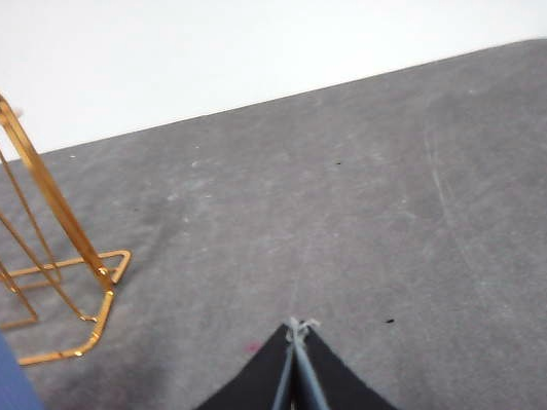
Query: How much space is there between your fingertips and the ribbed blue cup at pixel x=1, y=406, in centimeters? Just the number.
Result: 15.6
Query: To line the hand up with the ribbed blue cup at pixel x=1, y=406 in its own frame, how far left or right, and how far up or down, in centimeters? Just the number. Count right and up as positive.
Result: [-12.9, -6.5]
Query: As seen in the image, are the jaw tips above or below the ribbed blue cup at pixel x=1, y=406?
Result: above
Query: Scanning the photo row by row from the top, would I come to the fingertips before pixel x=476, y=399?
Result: yes
